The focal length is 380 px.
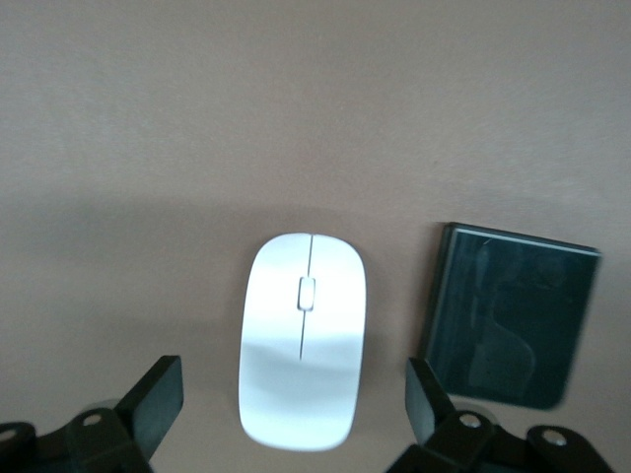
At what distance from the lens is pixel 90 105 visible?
0.627ft

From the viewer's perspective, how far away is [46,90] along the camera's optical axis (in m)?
0.191

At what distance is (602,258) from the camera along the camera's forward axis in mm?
194

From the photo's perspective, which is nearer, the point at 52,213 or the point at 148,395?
the point at 148,395

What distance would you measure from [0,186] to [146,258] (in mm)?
84

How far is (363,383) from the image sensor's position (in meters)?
0.203

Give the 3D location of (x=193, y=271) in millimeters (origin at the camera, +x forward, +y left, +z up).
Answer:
(198, 65, -16)

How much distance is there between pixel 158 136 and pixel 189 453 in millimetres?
171

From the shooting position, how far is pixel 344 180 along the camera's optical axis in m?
0.192

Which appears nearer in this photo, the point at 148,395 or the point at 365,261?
the point at 148,395

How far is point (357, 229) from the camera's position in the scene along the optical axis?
195 mm

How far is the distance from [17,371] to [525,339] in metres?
0.266

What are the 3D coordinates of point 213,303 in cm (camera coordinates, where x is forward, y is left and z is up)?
(20.0, 5.5, -3.3)

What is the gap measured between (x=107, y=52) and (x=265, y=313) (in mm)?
151

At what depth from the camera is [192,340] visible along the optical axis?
202 mm

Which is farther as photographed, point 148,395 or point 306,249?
point 306,249

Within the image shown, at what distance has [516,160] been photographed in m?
0.190

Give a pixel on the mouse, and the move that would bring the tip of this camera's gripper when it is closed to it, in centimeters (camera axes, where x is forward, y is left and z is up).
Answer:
[303, 340], offset (1.2, -0.3, 1.6)
